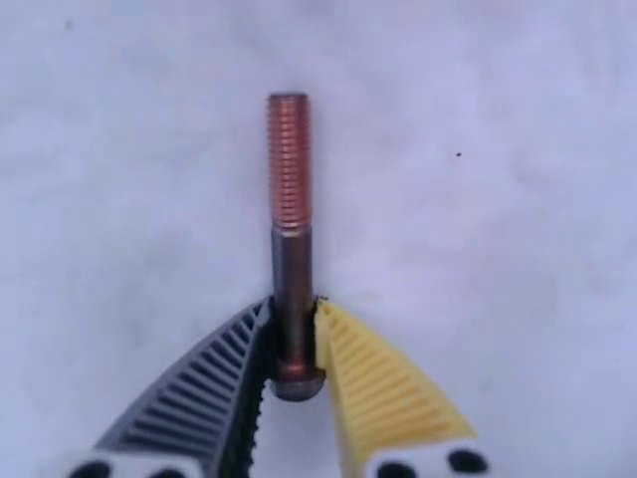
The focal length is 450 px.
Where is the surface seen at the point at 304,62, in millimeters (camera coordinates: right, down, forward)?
(-3, -39, 97)

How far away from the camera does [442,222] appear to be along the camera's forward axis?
116 millimetres

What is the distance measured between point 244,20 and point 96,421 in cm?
11.7

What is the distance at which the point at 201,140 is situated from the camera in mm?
102

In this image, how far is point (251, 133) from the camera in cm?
10.2

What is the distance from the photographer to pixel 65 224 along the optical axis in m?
0.107

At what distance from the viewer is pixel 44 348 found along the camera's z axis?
0.120 metres

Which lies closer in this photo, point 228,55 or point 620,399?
point 228,55

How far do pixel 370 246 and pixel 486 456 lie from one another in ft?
0.182

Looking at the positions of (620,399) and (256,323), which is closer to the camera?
(256,323)

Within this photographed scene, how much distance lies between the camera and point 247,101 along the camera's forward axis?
0.099 m

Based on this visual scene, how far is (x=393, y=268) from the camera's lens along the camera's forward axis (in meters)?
0.120

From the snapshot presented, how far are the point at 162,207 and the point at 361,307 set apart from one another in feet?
0.191

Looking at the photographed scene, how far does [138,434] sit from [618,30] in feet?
0.430

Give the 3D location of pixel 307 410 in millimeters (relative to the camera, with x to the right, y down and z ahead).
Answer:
(-4, 52, 137)

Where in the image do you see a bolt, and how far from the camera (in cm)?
[290,229], 10.4 cm

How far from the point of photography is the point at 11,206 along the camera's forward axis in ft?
0.342
